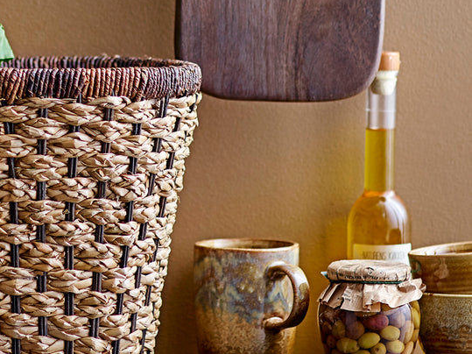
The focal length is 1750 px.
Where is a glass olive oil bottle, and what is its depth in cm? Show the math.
Position in the image: (380, 194)
Endpoints: (377, 258), (387, 50)
Apparent span = sqrt((387 - 377)^2 + (258 - 50)^2) = 208 px
Physical span ≈ 16.1 cm
Depth = focal length * physical span / apparent span = 1750 * 16.1 / 208 = 135.5 cm
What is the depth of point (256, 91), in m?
1.364
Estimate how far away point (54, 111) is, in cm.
119.2
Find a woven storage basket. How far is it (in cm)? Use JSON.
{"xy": [9, 217], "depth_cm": 120.0}
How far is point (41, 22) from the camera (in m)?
1.415
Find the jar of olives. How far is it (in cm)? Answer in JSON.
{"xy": [368, 322], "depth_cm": 125.7}
